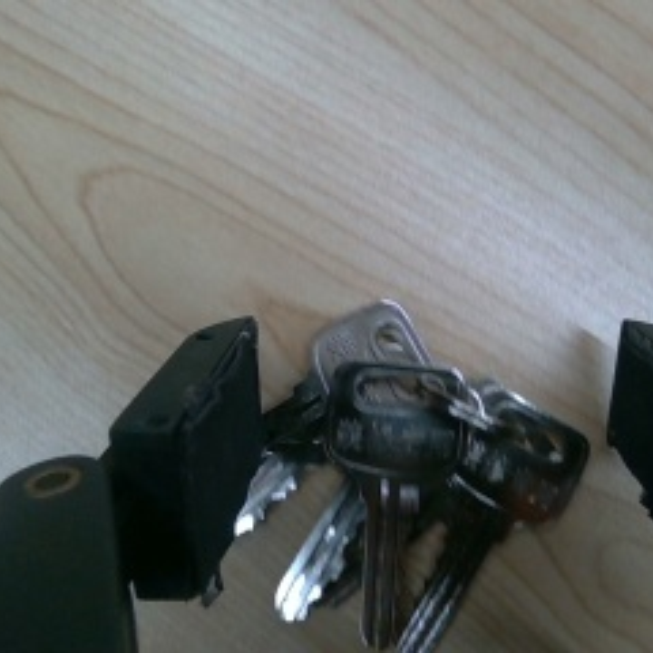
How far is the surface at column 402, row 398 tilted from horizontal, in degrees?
11
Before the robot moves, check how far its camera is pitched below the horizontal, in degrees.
83
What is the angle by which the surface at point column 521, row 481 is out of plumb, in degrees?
84
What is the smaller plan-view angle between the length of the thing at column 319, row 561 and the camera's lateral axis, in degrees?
56
